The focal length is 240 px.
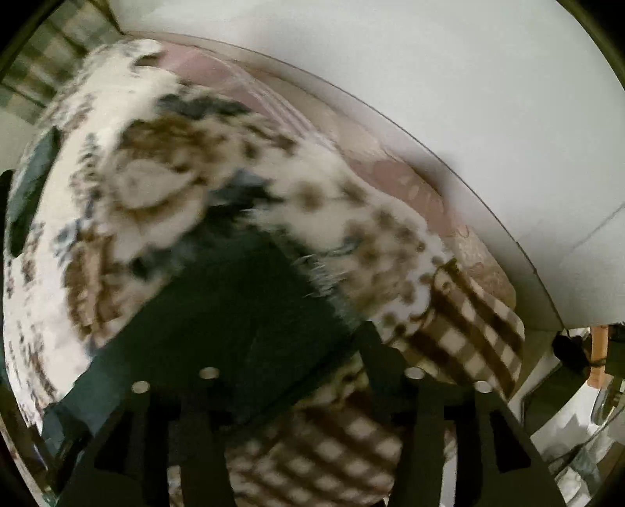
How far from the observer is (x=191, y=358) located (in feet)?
0.27

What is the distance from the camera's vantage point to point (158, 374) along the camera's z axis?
77mm

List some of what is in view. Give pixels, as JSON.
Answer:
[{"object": "pants", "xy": [234, 312]}, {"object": "brown checked blanket", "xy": [468, 332]}, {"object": "white wall", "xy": [429, 78]}, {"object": "frayed hem", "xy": [316, 273]}, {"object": "pink sheet", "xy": [390, 164]}]

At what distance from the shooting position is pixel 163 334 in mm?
84

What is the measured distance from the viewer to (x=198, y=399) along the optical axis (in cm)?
5.8

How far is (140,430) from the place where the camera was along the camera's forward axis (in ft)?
0.13
